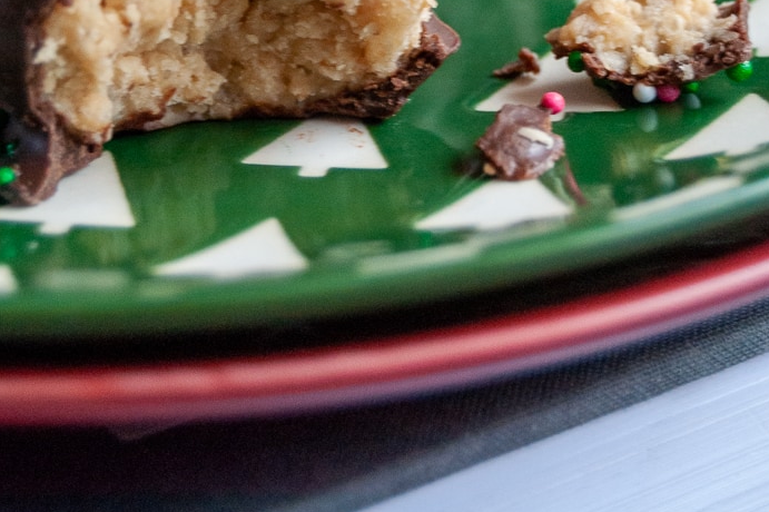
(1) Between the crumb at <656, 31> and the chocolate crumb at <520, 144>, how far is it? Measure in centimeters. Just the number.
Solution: 1.8
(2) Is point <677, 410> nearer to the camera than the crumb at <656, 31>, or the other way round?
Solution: point <677, 410>
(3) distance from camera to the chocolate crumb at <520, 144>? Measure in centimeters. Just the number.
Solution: 17.7
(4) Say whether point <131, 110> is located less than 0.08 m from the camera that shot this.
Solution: no
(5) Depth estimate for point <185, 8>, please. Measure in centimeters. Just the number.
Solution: 18.5
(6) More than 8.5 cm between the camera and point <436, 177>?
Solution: yes
